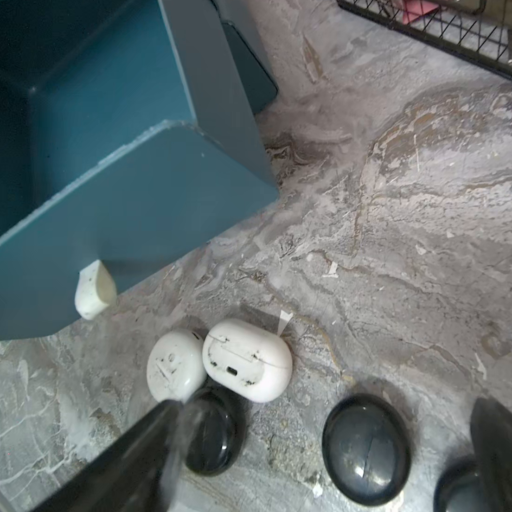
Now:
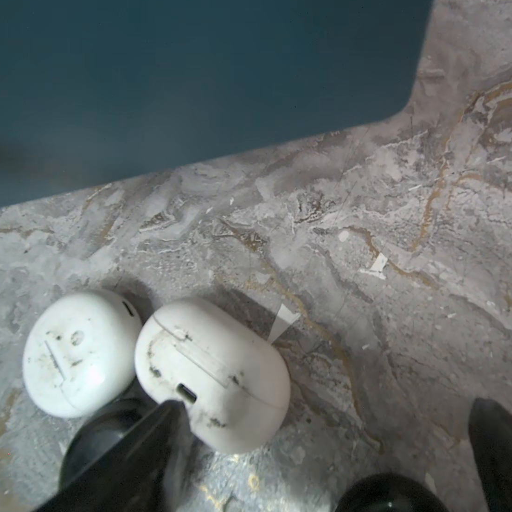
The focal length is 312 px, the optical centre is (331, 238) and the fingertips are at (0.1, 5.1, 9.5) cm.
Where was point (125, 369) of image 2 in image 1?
[201, 370]
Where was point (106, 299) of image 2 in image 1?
[183, 333]
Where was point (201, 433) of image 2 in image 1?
[242, 391]
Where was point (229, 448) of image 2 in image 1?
[260, 397]
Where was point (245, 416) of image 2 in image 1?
[264, 375]
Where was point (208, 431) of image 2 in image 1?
[246, 388]
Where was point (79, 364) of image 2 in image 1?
[175, 371]
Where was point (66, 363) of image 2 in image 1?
[168, 373]
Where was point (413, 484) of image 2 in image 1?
[371, 397]
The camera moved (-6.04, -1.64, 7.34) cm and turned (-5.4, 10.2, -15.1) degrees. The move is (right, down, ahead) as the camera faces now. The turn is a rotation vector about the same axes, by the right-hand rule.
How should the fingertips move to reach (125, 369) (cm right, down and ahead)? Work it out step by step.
Match in image 1: (201, 370)
Lens distortion: small
With the camera's turn undone = (201, 370) rotated by (5.4, -10.2, 15.1) degrees = (106, 300)
Shift in y = 300 − 369 = -69 px
Pixels from centre = 300 − 238 = 62 px
Depth = (focal length × move down − pixels from centre × move ahead) / shift = (312 × (-1.64) − 62 × 7.34) / (-69) = (-511.68 − 455.08) / (-69) = -966.76 / (-69) = 14.0 cm
Right of the camera ≈ -9.2 cm
Down from the camera ≈ 5.5 cm
Offset = (right, down, depth) − fingertips = (-9.2, 5.5, 14.0) − (0.1, 5.1, 9.5) = (-9.3, 0.4, 4.5) cm
Would the fingertips close on that exact spot? no
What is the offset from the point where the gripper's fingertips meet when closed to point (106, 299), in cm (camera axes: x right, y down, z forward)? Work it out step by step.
Match in image 1: (183, 333)
Lens distortion: small, but non-square pixels can throw off triangulation
Depth by eye ≈ 13.8 cm
Right of the camera ≈ -10.0 cm
Down from the camera ≈ 2.5 cm
Offset = (right, down, depth) − fingertips = (-10.0, 2.5, 13.8) − (0.1, 5.1, 9.5) = (-10.1, -2.6, 4.3) cm
Would the fingertips close on that exact spot? no
